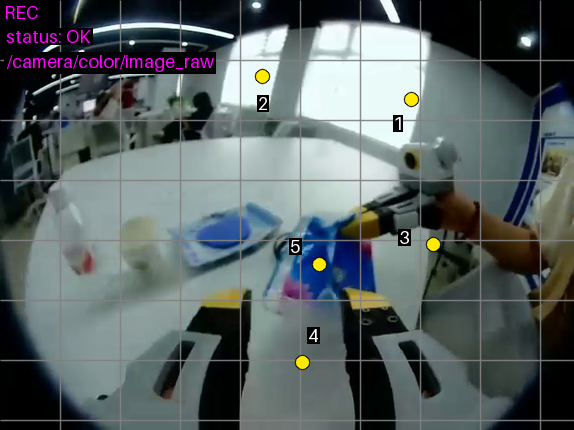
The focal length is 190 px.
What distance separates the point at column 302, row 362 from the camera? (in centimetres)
Depth: 18cm.
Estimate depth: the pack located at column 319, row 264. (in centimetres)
The camera is 17cm from the pack located at column 319, row 264.
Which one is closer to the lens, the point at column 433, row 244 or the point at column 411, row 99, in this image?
The closer one is the point at column 411, row 99.
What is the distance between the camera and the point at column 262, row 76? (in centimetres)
291cm.
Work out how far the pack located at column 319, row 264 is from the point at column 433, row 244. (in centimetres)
Best guess: 266cm.
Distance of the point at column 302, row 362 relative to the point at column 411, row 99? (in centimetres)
Close to 255cm.
